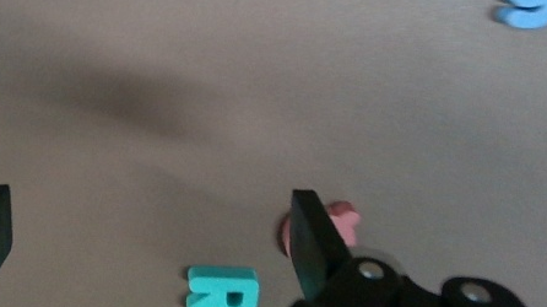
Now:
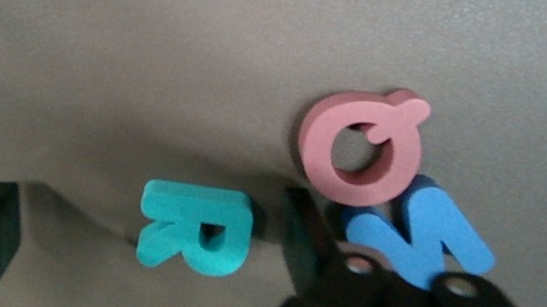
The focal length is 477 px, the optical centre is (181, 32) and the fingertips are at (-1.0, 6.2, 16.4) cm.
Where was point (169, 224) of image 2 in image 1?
[207, 294]
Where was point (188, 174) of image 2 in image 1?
[216, 260]
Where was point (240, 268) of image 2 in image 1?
out of view
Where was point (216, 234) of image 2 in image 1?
[237, 298]
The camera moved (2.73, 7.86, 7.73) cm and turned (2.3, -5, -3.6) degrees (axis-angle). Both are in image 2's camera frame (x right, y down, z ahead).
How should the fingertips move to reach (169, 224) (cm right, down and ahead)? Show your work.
In image 1: (207, 294)
Lens distortion: small
With the camera's turn undone = (207, 294) rotated by (-2.3, 5, 3.6) degrees = (232, 324)
Disparity in y = 324 - 224 = 100 px
Pixels from centre = 324 - 32 = 292 px
Depth = (focal length * move down - pixels from centre * move ahead) / disparity = (477 * 7.86 - 292 * 7.73) / 100 = (3749.22 - 2257.16) / 100 = 1492.06 / 100 = 14.9 cm
Right of the camera = (x - centre x) * depth / focal length = (169 - 181) * 14.9 / 477 = -0.4 cm
Down from the camera = (y - centre y) * depth / focal length = (224 - 32) * 14.9 / 477 = 6.0 cm
Offset = (right, down, depth) - fingertips = (-0.4, 6.0, 14.9) - (-1.0, 6.2, 16.4) = (0.6, -0.2, -1.5) cm
Between the fingers? yes
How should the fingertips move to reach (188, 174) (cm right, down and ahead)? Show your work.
In image 1: (216, 260)
Lens distortion: small
With the camera's turn undone = (216, 260) rotated by (-2.3, 5, 3.6) degrees = (244, 289)
Disparity in y = 289 - 174 = 115 px
Pixels from centre = 289 - 32 = 257 px
Depth = (focal length * move down - pixels from centre * move ahead) / disparity = (477 * 7.86 - 257 * 7.73) / 115 = (3749.22 - 1986.61) / 115 = 1762.61 / 115 = 15.3 cm
Right of the camera = (x - centre x) * depth / focal length = (188 - 181) * 15.3 / 477 = 0.2 cm
Down from the camera = (y - centre y) * depth / focal length = (174 - 32) * 15.3 / 477 = 4.6 cm
Offset = (right, down, depth) - fingertips = (0.2, 4.6, 15.3) - (-1.0, 6.2, 16.4) = (1.2, -1.6, -1.1) cm
Between the fingers? maybe
